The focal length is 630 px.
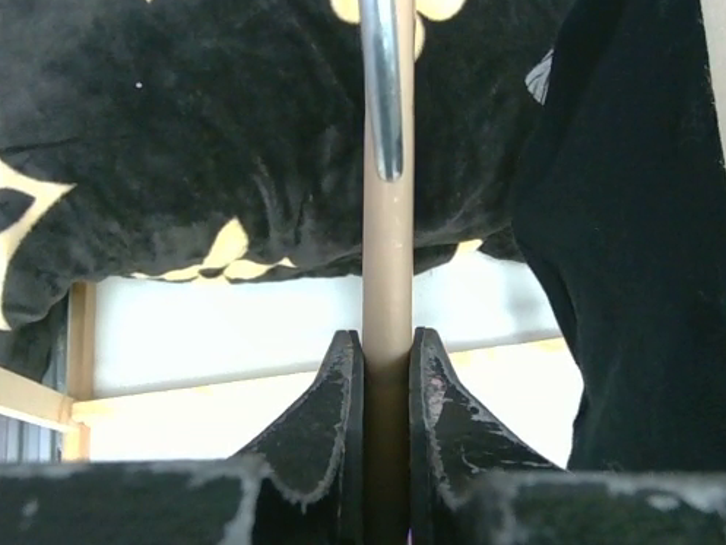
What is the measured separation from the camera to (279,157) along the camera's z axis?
452mm

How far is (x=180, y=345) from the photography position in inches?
22.51

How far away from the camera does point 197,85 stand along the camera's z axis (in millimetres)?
434

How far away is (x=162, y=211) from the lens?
454mm

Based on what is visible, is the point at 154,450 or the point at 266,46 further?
the point at 154,450

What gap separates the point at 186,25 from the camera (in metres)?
0.44

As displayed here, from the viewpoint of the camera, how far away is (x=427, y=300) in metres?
0.60

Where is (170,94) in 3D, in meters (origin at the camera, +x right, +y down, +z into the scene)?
(-0.131, -0.121, 0.433)

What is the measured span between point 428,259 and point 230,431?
232 mm

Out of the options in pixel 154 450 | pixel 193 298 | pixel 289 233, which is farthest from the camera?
pixel 193 298

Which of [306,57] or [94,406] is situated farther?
[94,406]

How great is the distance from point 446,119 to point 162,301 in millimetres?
305

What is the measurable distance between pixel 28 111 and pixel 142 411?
0.844ft

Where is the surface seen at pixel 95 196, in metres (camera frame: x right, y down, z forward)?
(-0.182, -0.052, 0.440)

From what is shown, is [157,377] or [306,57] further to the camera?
[157,377]

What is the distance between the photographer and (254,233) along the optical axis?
1.607 feet

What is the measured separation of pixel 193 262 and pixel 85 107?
0.466 feet

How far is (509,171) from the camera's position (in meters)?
0.49

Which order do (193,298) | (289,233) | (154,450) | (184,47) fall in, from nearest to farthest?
(184,47)
(289,233)
(154,450)
(193,298)

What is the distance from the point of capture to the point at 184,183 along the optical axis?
44.5 cm

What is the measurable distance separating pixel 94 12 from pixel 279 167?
0.17 metres

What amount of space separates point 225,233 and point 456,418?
41.3 centimetres

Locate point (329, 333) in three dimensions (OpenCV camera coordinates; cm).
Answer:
(-3.0, 5.6, 58.3)
